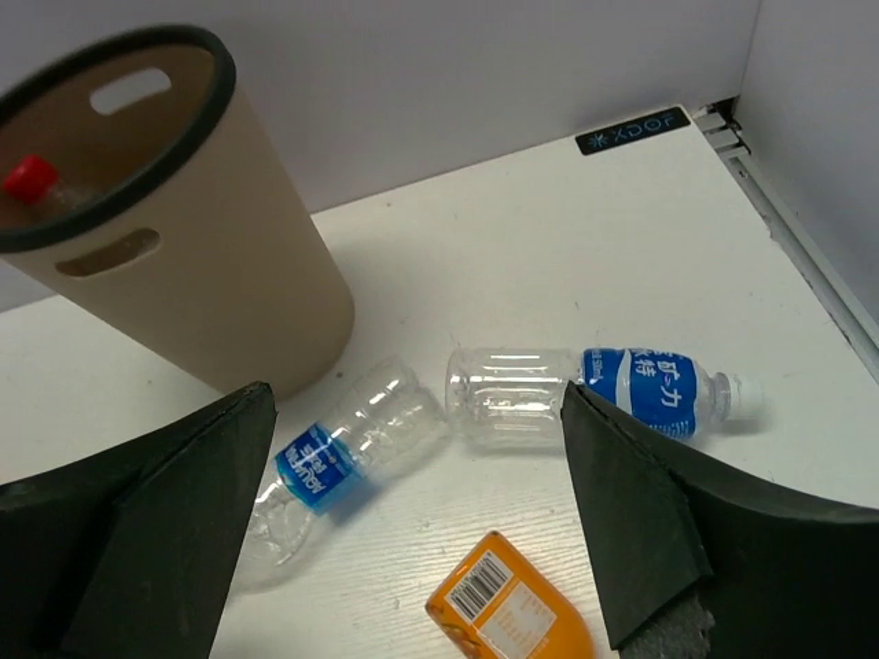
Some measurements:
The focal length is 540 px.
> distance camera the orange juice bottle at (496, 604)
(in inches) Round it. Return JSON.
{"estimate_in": 11}
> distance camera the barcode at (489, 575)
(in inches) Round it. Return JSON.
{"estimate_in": 12}
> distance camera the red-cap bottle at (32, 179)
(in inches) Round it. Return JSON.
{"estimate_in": 15}
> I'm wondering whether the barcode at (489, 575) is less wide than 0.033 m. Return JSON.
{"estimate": true}
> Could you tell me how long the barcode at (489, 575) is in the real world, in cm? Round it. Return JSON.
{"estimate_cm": 4}
